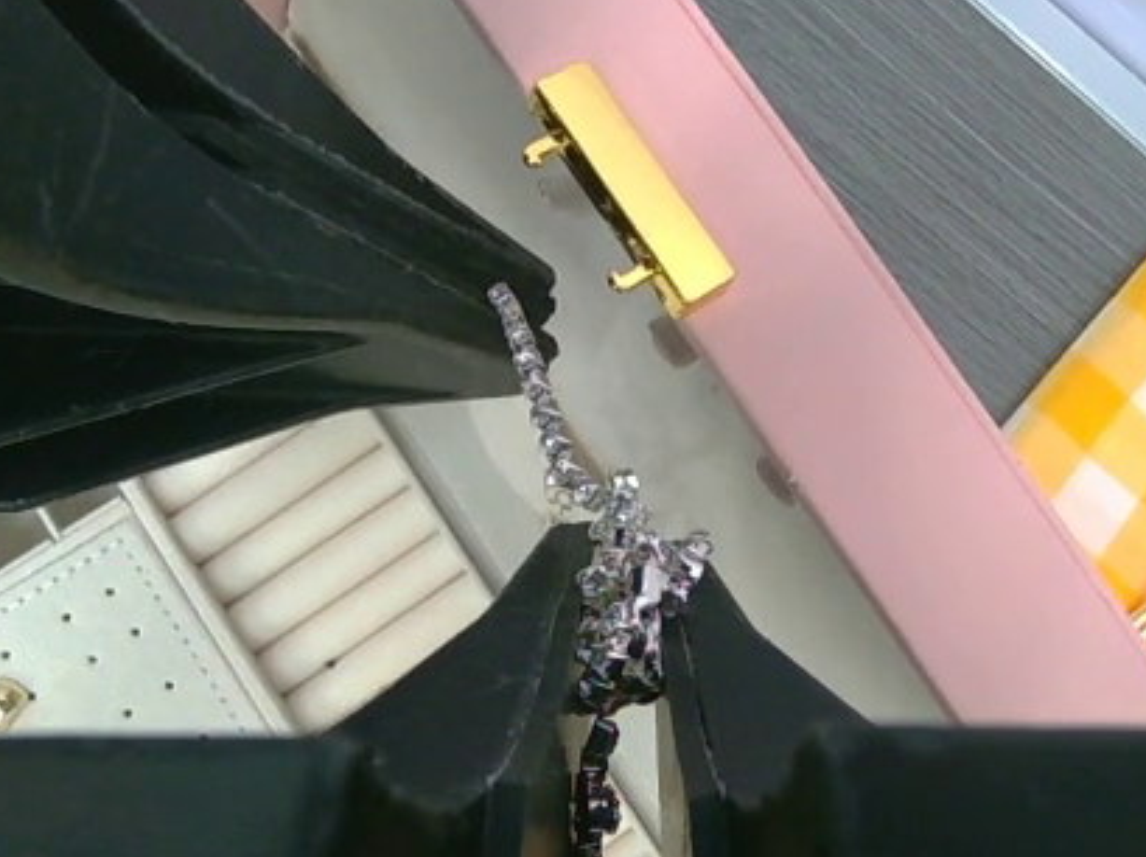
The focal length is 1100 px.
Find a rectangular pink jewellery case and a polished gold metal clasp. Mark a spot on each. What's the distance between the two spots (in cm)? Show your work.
Rectangular pink jewellery case: at (839, 373), depth ≈ 13.1 cm
Polished gold metal clasp: at (676, 256), depth ≈ 12.5 cm
Difference in the image plane ≈ 2.4 cm
Depth difference = 13.1 - 12.5 = 0.6 cm
Total distance = sqrt(difference in the image plane^2 + depth difference^2) = sqrt(2.4^2 + 0.6^2) = 2.5 cm
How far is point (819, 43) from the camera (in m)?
0.40
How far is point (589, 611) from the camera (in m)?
0.11
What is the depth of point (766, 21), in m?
0.40
